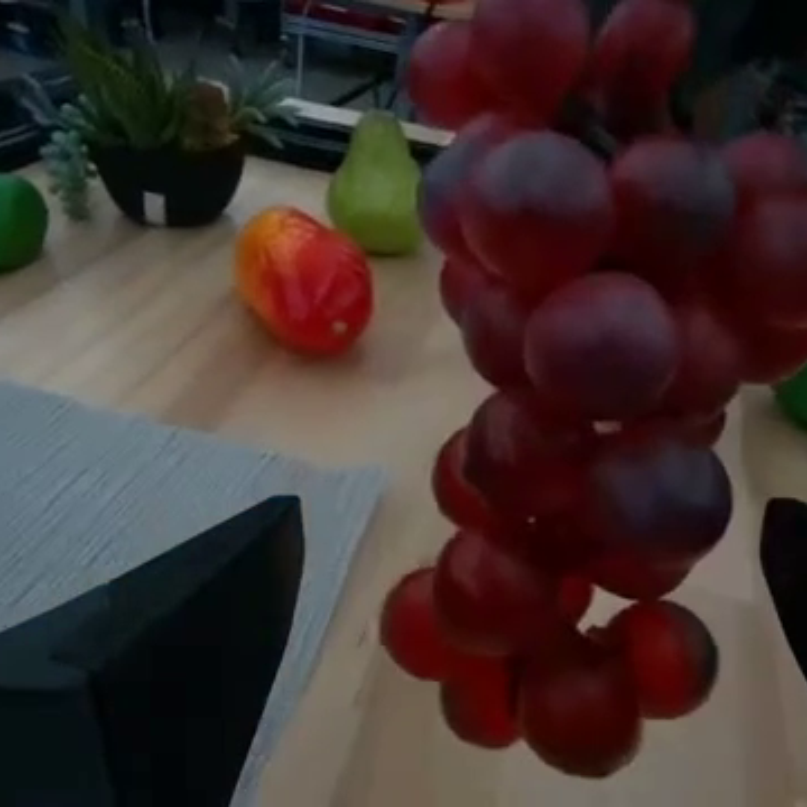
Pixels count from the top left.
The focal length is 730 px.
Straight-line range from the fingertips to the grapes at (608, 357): 3 cm.
